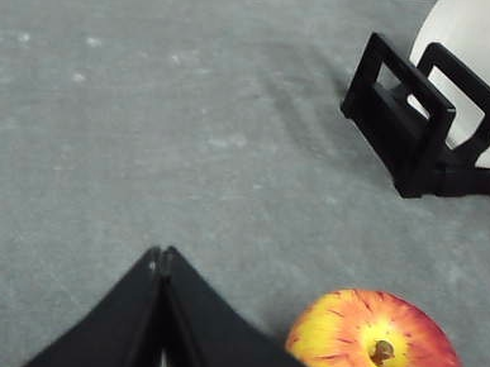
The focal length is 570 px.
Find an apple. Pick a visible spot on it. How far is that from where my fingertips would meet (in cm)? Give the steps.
Where the fingertips would meet: pixel (161, 266), depth ≈ 13.3 cm
Apple: pixel (371, 334), depth ≈ 24.6 cm
Forward = object depth - fingertip depth = 24.6 - 13.3 = 11.3 cm
Right of the fingertips ≈ 8.9 cm
Down from the fingertips ≈ 5.2 cm
Straight-line distance = sqrt(forward^2 + right^2 + down^2) = sqrt(11.3^2 + 8.9^2 + 5.2^2) = 15.3 cm
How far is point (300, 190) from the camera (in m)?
0.420
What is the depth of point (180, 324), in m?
0.096
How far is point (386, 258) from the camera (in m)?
0.376
